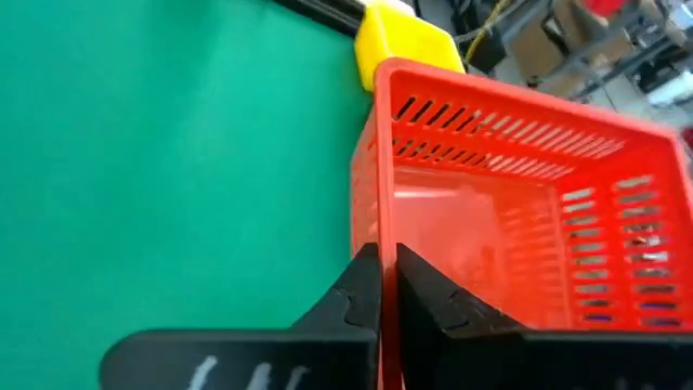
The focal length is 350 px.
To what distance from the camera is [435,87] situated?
0.111 meters

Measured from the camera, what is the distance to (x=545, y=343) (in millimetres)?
34

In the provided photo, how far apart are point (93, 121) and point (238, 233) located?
141 mm

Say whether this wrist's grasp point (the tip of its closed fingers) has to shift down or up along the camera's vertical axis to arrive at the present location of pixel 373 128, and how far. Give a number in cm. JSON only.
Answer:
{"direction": "up", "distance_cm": 4.0}

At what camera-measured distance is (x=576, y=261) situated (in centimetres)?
17.9

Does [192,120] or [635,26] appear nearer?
[192,120]

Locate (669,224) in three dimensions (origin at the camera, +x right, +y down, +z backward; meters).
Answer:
(0.137, 0.012, -0.148)

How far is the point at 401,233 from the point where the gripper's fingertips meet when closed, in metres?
0.047

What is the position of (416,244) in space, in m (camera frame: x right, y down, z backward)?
(0.030, 0.021, -0.156)

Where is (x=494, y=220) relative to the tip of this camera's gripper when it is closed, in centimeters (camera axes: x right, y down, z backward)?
(6.1, -0.7, -6.3)

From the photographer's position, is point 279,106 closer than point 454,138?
No

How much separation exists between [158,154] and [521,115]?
27.3cm

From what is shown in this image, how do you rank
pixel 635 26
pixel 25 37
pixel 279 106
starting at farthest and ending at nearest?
1. pixel 635 26
2. pixel 279 106
3. pixel 25 37

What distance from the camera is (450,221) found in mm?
164

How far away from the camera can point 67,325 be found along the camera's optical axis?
0.213 m

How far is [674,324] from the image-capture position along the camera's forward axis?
0.475ft

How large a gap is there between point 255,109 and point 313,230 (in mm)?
139

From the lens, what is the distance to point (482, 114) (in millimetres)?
125

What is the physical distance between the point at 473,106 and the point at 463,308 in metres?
0.080

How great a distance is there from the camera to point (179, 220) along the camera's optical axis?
274 mm

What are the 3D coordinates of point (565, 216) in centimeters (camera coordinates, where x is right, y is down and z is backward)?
(11.6, 1.0, -18.5)

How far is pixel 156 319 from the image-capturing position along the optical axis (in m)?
0.238

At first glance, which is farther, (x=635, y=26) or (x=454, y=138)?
(x=635, y=26)

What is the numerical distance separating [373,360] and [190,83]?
1.171ft

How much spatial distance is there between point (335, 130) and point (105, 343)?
29.2 centimetres

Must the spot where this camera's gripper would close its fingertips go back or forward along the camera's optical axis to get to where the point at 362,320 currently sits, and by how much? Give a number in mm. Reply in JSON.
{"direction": "back", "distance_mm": 49}

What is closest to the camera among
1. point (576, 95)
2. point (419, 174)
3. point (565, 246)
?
point (419, 174)
